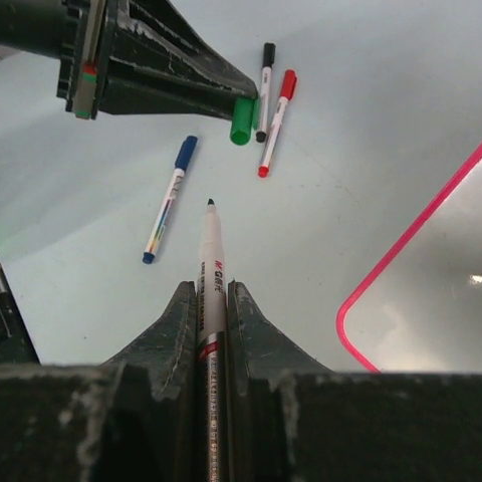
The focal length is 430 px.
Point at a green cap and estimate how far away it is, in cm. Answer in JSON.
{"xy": [243, 105], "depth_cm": 23.6}
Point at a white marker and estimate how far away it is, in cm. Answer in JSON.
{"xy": [288, 87], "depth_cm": 45.8}
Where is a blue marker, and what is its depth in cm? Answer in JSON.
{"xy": [182, 163], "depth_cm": 41.8}
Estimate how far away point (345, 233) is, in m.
0.383
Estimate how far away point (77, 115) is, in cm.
22.9
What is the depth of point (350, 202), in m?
0.398
